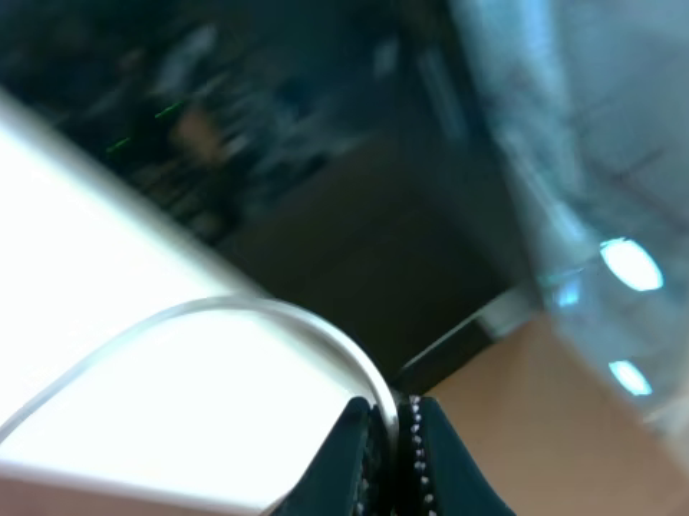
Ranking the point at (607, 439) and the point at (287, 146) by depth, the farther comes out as the point at (287, 146).
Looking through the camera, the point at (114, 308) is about 0.561 m away.
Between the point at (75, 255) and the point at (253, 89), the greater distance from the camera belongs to the point at (253, 89).
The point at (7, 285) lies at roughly 0.498 m from the camera.
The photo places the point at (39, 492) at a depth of 0.670 m.
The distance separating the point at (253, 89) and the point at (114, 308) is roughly 1.537 m.
